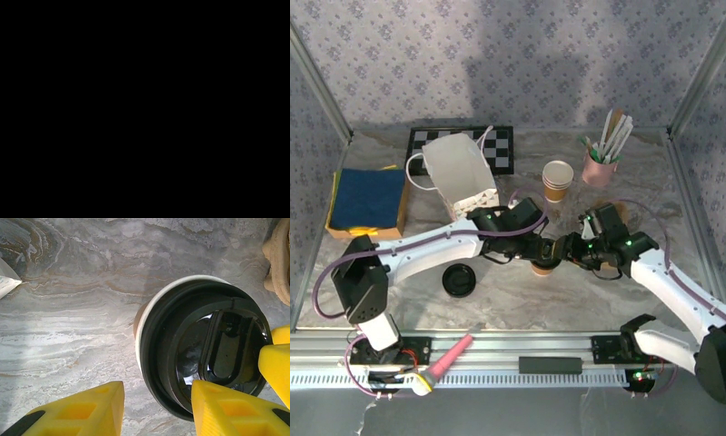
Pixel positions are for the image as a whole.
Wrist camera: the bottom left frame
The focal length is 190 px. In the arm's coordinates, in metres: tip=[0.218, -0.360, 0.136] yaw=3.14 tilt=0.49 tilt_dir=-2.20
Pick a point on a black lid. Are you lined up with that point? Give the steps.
Black lid: pixel (191, 348)
Where the gripper would land: (149, 380)
Gap right in the image ~ 0.021 m
Gap up in the image ~ 0.018 m
Image right, in the arm's axes = (cos(yaw), sin(yaw)) = (cos(3.14), sin(3.14)) = (-1.000, 0.002)
Image up, in the arm's axes = (-sin(yaw), cos(yaw)) = (-0.002, -1.000)
Move = gap right * image right + gap up * image up = 0.021 * (-1.000, 0.002) + 0.018 * (-0.002, -1.000) = (-0.021, -0.018) m
Goal = tip + move = (0.218, -0.360) + (-0.021, -0.018) = (0.197, -0.378) m
Distance to move = sqrt((-0.021)**2 + (-0.018)**2) = 0.028 m
Lined up (within 0.02 m)? 0.028 >= 0.02, so no
